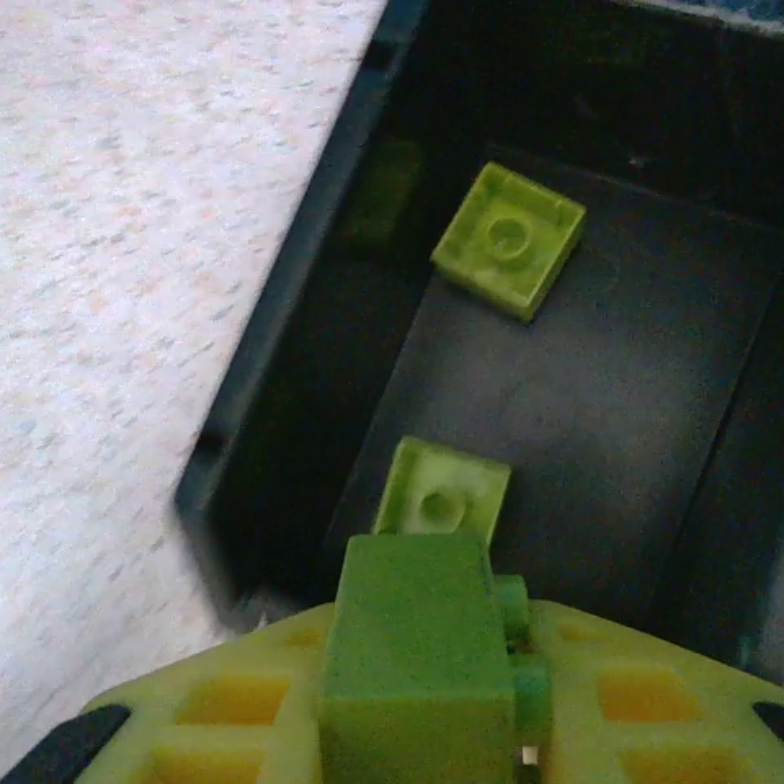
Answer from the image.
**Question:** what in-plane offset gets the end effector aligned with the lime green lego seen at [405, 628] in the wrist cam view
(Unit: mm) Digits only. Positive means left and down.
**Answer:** [4, -19]

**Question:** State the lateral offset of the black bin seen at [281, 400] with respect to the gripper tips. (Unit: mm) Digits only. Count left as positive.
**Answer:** 34

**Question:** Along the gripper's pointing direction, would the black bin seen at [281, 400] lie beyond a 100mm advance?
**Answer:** no

